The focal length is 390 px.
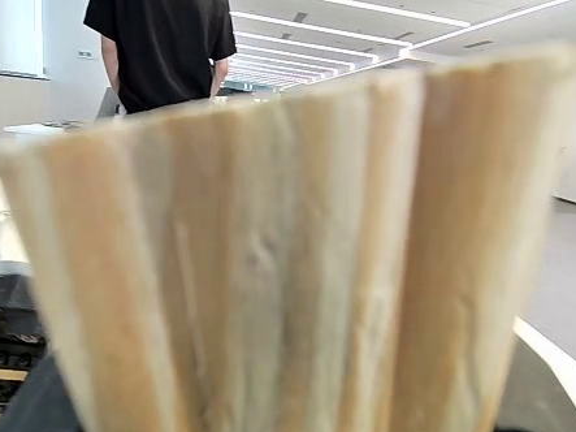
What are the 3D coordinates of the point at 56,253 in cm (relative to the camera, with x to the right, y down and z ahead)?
(-2.9, 0.5, 4.9)

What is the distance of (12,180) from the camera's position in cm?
4.6

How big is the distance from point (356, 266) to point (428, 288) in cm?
1.0

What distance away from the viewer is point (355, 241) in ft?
0.167

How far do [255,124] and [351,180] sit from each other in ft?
0.045

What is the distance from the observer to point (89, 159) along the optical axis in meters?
0.047

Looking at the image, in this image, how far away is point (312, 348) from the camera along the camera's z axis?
0.054 meters

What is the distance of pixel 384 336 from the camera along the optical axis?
0.054 meters

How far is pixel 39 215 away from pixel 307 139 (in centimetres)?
3.4

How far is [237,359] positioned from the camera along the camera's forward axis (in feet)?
0.181

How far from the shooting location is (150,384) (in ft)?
0.176

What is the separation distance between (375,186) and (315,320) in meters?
0.020

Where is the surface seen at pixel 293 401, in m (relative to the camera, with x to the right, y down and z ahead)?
(0.001, 0.027, 0.056)

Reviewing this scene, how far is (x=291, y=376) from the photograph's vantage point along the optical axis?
55 millimetres

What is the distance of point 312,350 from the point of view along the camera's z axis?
0.054m

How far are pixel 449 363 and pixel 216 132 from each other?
44mm

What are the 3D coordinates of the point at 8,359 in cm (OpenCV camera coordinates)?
(-14.0, 7.2, 19.5)

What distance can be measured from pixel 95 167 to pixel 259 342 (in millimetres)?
31
